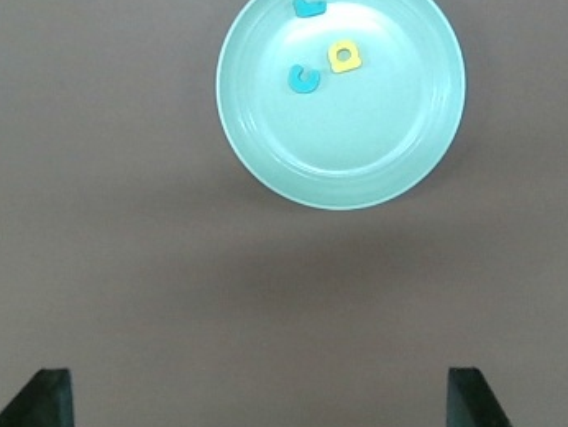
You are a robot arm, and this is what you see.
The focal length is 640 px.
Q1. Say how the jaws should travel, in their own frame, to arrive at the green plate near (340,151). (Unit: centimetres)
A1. right: 4.2 cm / up: 2.1 cm / forward: 37.3 cm

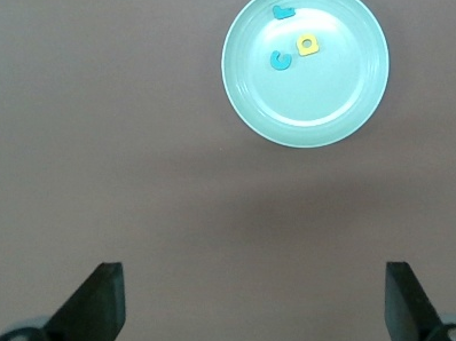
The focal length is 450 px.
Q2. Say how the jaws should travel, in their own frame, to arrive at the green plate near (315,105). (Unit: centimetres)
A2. right: 4.8 cm / up: 2.6 cm / forward: 39.1 cm

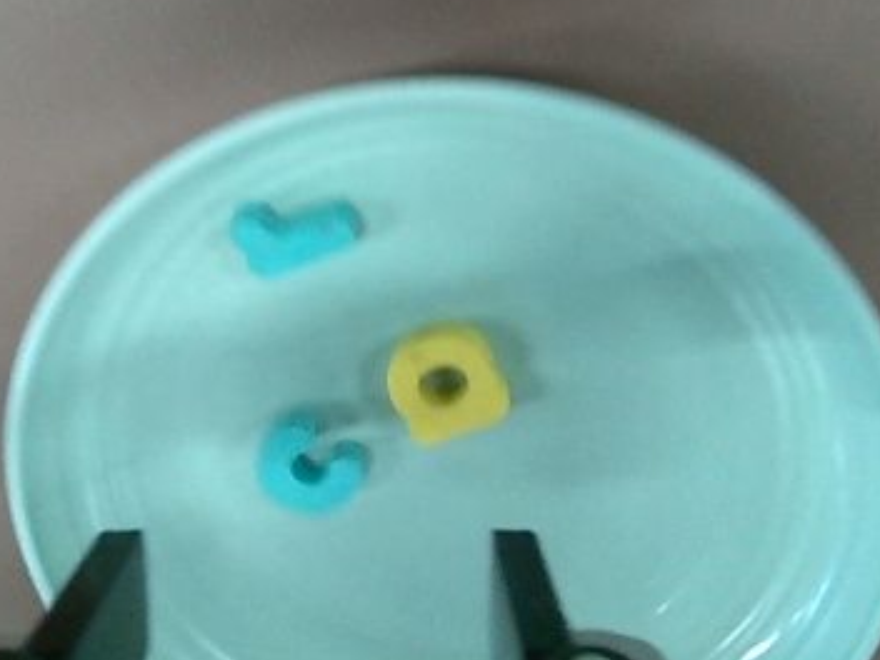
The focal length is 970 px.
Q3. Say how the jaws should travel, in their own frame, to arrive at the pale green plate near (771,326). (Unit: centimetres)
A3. right: 9.2 cm / up: 3.5 cm / forward: 3.9 cm

